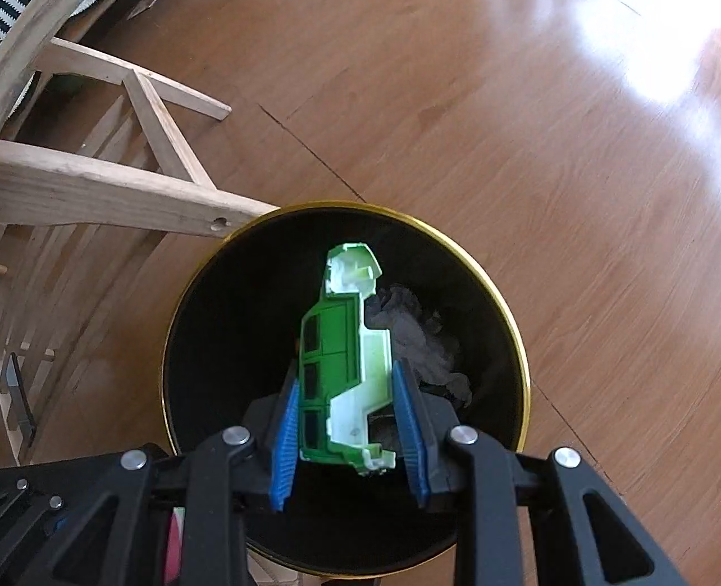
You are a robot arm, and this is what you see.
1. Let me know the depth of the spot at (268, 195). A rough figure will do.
Roughly 21 inches
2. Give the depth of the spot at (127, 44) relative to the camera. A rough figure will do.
Roughly 34 inches
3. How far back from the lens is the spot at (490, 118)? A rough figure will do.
Roughly 18 inches
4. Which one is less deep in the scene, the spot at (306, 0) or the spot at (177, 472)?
The spot at (177, 472)
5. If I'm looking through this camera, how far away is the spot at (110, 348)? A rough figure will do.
Roughly 23 inches
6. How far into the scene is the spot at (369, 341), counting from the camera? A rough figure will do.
Roughly 4 inches
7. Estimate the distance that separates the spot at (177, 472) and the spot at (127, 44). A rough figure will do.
Roughly 61 inches
